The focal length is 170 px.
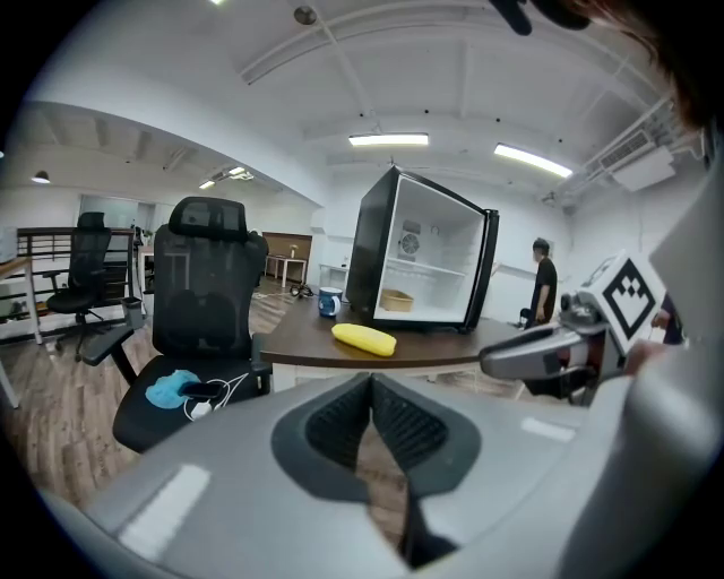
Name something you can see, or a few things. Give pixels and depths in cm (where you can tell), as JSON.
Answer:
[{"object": "corn", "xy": [363, 337], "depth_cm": 38.5}, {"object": "person", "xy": [542, 277]}]

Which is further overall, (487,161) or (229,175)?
(229,175)

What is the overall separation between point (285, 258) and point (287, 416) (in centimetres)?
429.8

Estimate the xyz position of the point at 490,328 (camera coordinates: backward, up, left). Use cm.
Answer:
(-73.0, -19.7, -61.4)

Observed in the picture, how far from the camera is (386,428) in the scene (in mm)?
85

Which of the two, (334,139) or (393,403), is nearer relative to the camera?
(393,403)

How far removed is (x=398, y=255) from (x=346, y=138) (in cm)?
329.1

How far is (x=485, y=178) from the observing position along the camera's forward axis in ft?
8.569

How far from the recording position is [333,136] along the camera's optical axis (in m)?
2.508

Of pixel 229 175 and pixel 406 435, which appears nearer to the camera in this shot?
pixel 406 435

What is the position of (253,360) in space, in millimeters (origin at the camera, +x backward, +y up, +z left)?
(-416, -204, 324)

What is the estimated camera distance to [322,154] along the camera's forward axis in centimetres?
313.8

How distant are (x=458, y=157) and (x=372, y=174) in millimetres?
1790

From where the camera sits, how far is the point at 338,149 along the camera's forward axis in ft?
9.563

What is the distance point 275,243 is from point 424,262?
4.276 metres

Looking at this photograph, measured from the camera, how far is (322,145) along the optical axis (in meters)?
2.797

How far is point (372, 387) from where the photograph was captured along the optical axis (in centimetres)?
9.9

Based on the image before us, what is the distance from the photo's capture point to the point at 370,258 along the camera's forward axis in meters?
0.516
